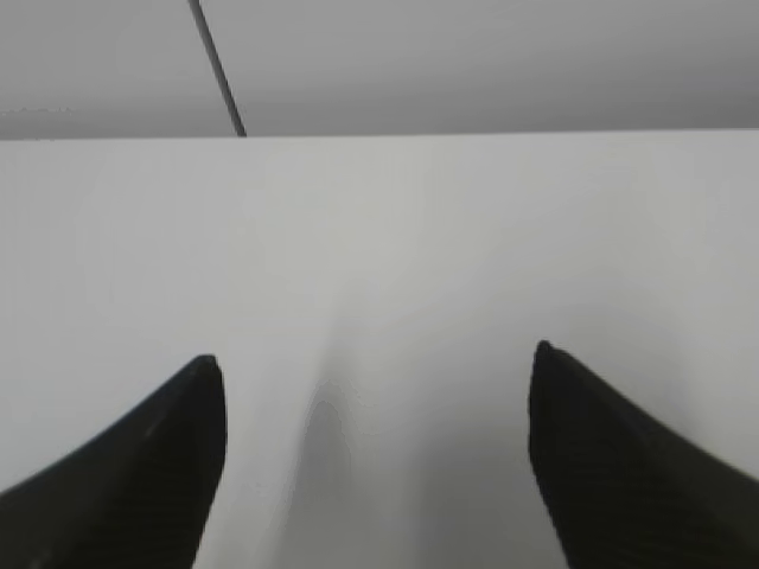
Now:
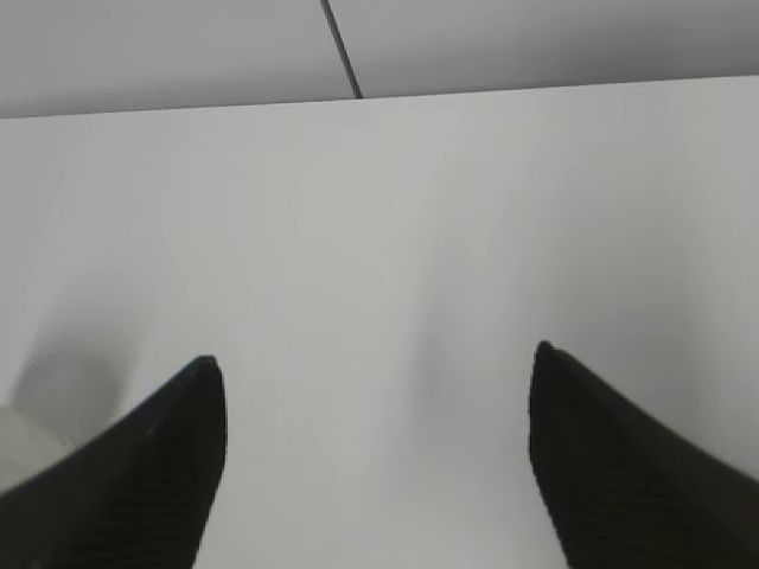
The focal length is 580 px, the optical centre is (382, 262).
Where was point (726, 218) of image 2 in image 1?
[685, 291]
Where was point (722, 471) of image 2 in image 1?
on the gripper
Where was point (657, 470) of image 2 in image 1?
on the gripper
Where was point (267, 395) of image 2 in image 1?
out of view
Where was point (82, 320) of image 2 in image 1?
out of view
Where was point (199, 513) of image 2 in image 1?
on the gripper
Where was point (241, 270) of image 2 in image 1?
[10, 351]
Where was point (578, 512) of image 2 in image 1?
on the gripper
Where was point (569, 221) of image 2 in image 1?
[479, 290]
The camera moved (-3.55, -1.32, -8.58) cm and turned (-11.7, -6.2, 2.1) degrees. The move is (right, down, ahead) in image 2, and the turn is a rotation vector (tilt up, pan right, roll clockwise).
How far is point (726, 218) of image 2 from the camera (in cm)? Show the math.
Match in image 1: (685, 291)
Lens distortion: small
Without the rotation = (685, 291) rotated by (11.7, 6.2, -2.1) degrees = (774, 156)
Disparity in y = 156 - 218 = -62 px
Pixels from centre = 156 - 262 = -106 px
Depth = (focal length * move down - pixels from centre * move ahead) / disparity = (580 * (-1.32) - (-106) * (-8.58)) / (-62) = (-765.6 - 909.48) / (-62) = -1675.08 / (-62) = 27.0 cm
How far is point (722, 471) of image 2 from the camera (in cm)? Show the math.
Match in image 1: it moves with the camera, so can't triangulate
Depth by eye ~ 7.6 cm
